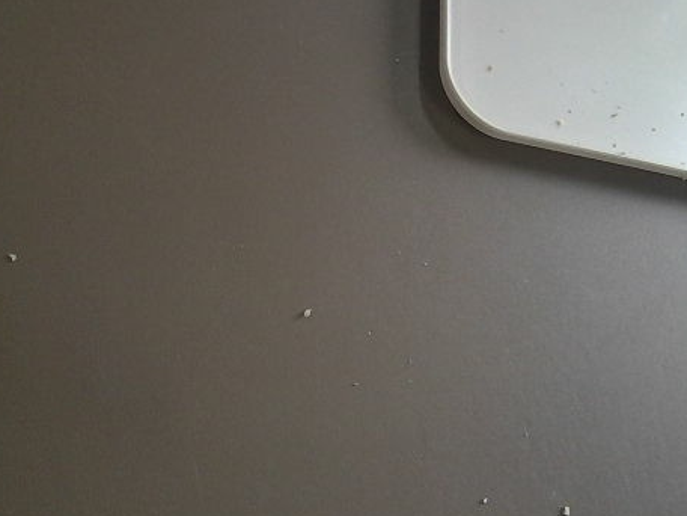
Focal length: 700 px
- How far away from the viewer does the surface at x=684, y=121 sit? (in inches)
- Looks like 15.4 inches.
- Work out which of the surface at x=8, y=119 and the surface at x=639, y=106 is closer to the camera.
- The nearer one is the surface at x=8, y=119.
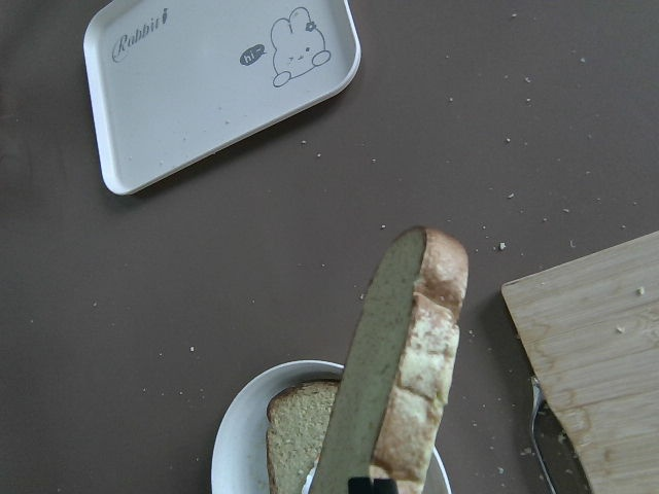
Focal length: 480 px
- How far away from the viewer does the surface at x=336, y=432 sit? (in inches)
- Looks like 6.3 inches.
- Work out which of the surface at x=310, y=188 and the surface at x=400, y=249 is closer to the camera.
- The nearer one is the surface at x=400, y=249.
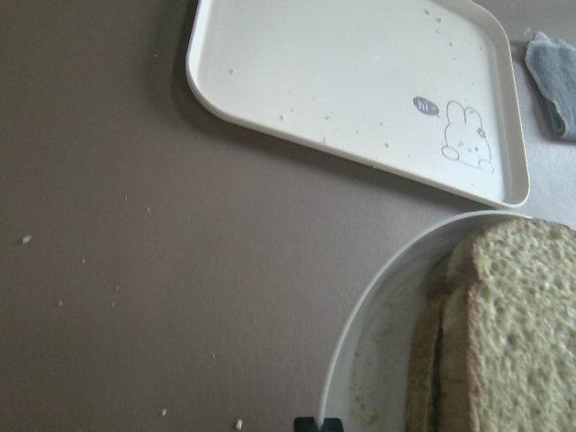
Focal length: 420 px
- How far away from the viewer does the surface at x=475, y=418 sit? (in inches)
- Looks like 5.6 inches.
- Work out which of the surface at x=450, y=407 and the surface at x=552, y=177 is closer to the camera.
- The nearer one is the surface at x=450, y=407.
